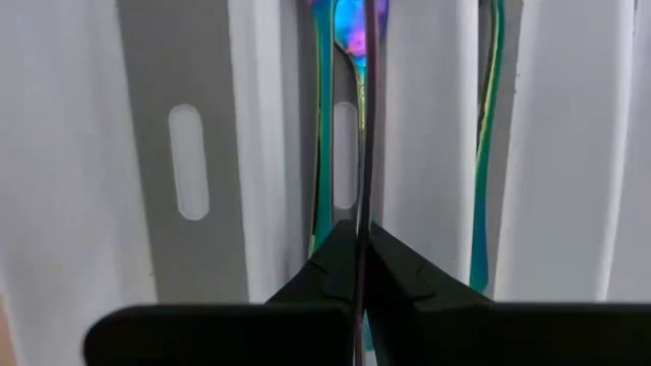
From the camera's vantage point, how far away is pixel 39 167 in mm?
106

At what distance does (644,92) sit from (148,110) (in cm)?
21.5

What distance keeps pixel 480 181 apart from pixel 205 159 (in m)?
0.114

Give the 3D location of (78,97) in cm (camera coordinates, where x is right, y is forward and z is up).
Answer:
(-8.0, 10.5, 2.8)

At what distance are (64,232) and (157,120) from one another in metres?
0.050

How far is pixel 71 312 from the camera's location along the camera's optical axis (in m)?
0.118

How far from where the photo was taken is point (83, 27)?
102mm

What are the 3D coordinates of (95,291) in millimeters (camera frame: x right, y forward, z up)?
(-84, 118, -39)

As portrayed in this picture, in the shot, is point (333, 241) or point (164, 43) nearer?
point (333, 241)

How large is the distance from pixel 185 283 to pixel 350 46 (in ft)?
0.357

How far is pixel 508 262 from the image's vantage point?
155 millimetres

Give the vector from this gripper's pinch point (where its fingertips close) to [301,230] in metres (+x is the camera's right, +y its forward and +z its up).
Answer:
(-0.020, 0.019, 0.000)

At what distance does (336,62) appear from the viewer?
0.388ft

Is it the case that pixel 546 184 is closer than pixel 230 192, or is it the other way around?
pixel 230 192

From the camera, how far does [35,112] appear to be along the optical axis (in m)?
0.103

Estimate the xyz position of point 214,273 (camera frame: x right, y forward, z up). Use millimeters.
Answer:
(-44, 128, -36)

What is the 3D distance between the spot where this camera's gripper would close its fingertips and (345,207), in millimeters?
23

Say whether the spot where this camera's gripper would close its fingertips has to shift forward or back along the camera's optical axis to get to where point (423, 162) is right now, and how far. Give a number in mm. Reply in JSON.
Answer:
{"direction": "forward", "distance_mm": 24}

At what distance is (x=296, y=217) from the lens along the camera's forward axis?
0.127 m

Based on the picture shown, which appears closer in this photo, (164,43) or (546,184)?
(164,43)

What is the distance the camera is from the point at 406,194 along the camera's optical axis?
13.5 cm

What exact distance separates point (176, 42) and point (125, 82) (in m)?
0.022

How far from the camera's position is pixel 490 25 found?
5.18 inches

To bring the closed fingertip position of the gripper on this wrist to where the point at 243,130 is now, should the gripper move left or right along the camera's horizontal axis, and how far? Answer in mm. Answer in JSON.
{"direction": "left", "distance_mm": 40}

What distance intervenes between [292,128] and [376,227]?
4.9cm

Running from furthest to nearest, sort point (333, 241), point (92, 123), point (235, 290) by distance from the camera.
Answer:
point (235, 290), point (92, 123), point (333, 241)

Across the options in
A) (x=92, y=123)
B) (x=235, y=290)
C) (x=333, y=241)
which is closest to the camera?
(x=333, y=241)
